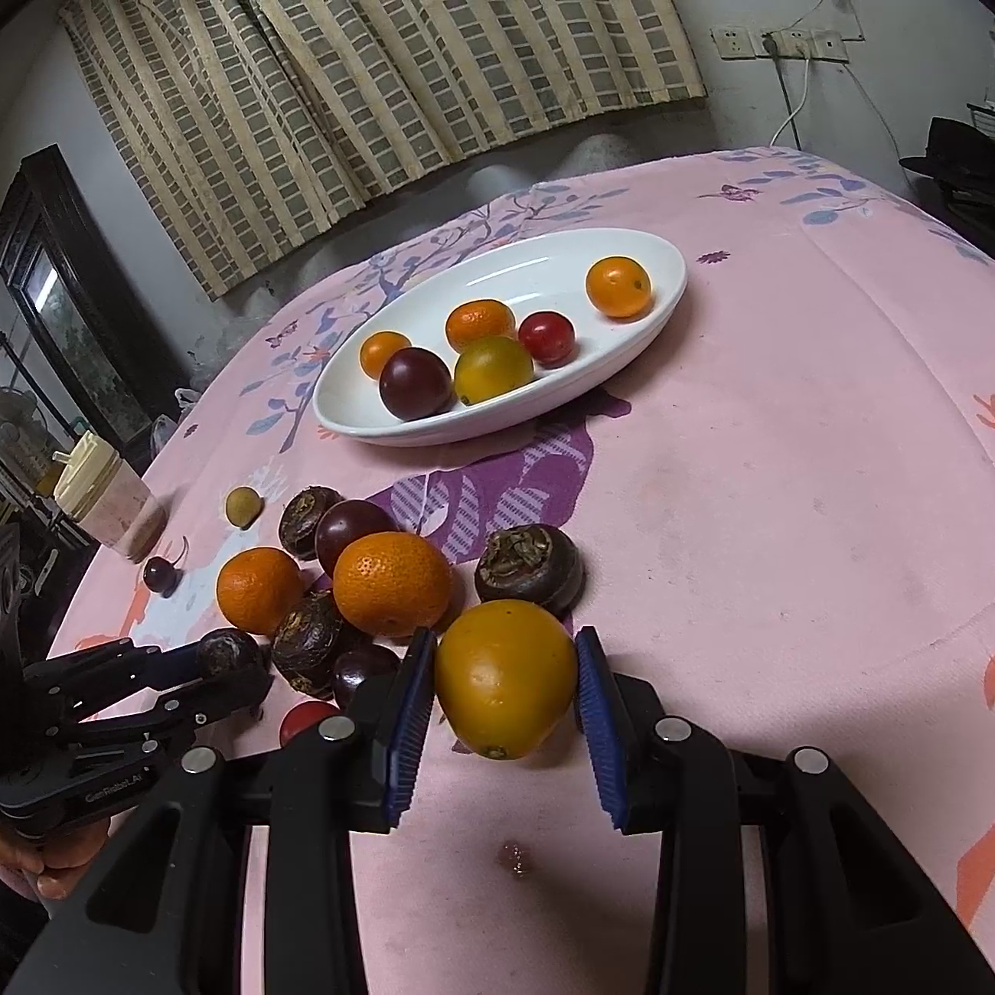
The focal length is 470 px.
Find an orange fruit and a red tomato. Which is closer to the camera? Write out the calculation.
Orange fruit: pixel (390, 579), depth ≈ 15.4 cm
Red tomato: pixel (543, 333), depth ≈ 23.5 cm
Depths: 15.4 < 23.5
Closer: orange fruit
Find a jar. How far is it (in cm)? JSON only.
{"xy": [102, 492], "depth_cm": 30.7}
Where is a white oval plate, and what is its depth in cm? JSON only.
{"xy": [535, 274], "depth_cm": 34.1}
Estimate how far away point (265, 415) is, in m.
0.412
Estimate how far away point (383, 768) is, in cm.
6.9
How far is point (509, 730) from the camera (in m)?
0.099
